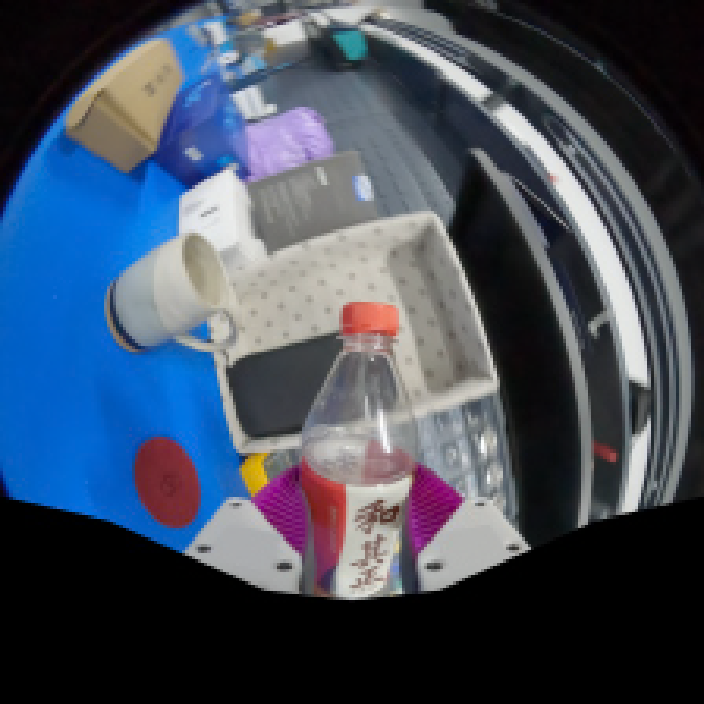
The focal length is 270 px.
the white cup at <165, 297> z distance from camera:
159 mm
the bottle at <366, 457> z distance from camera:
99 mm
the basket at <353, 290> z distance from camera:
405 mm
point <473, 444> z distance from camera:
384 mm
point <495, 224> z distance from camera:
341 mm
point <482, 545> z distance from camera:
61 mm
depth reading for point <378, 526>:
102 mm
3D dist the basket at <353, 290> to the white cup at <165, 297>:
285 mm
